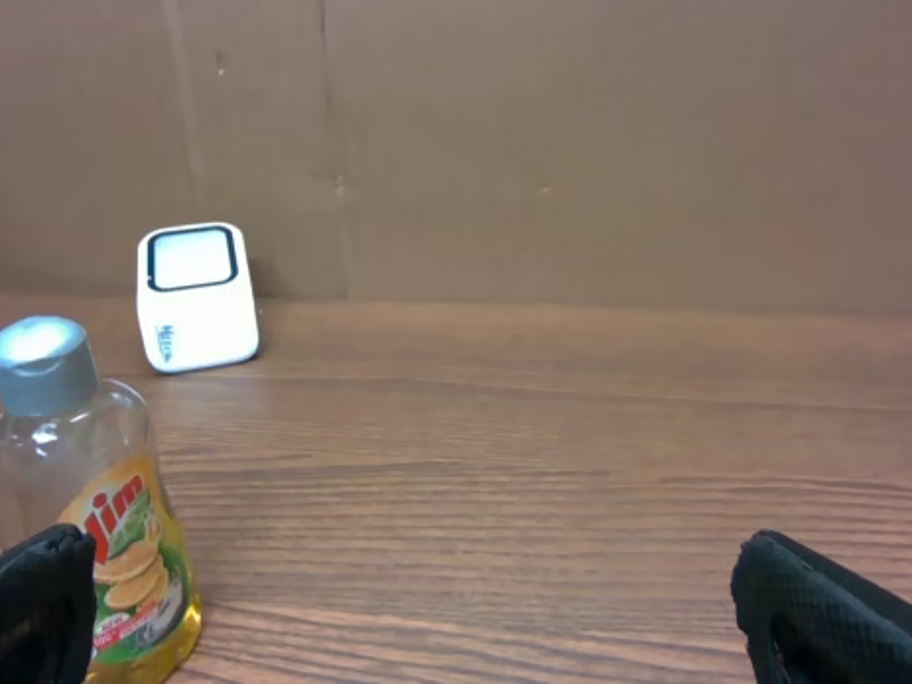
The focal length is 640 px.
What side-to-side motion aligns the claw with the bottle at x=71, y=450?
12.9 centimetres to the left

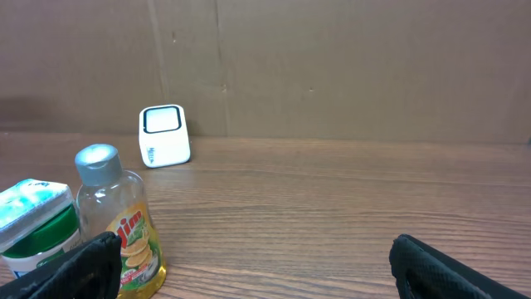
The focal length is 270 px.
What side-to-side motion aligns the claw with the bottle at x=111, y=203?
12.9 centimetres to the left

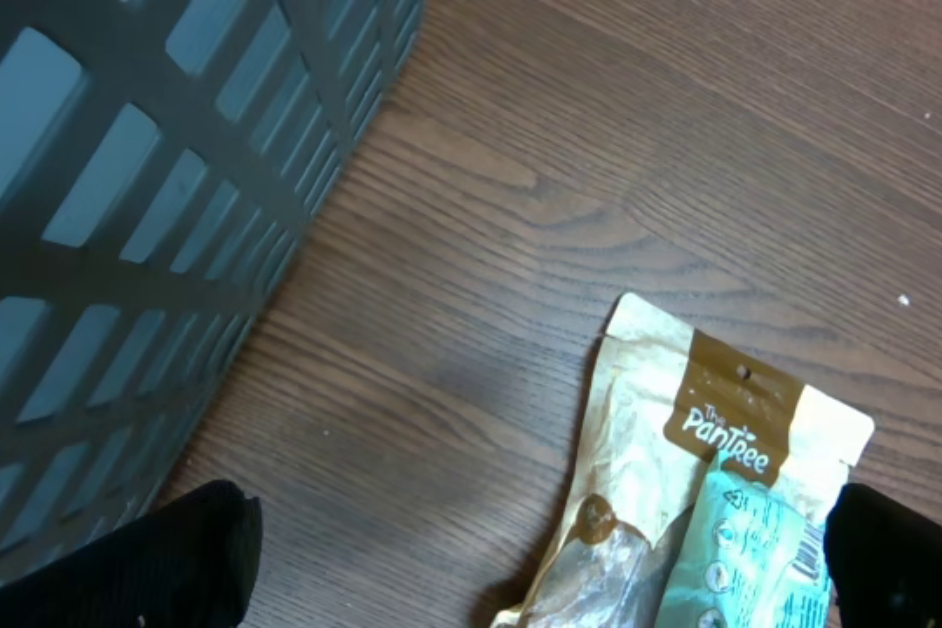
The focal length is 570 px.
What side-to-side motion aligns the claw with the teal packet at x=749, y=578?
10.0 centimetres to the right

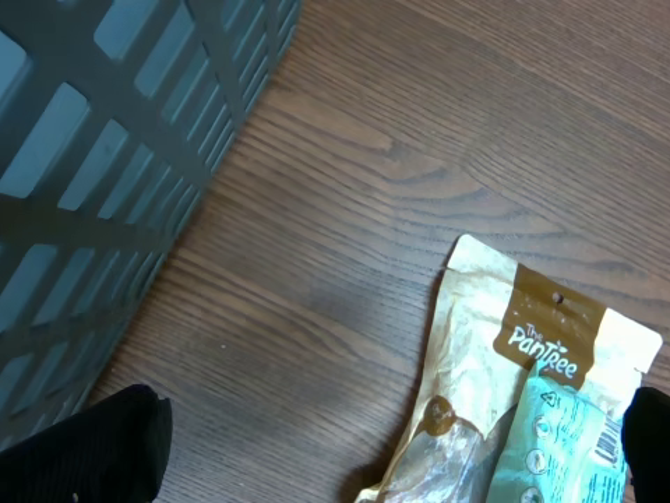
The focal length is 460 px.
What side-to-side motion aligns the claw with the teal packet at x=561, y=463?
10.0 centimetres to the right

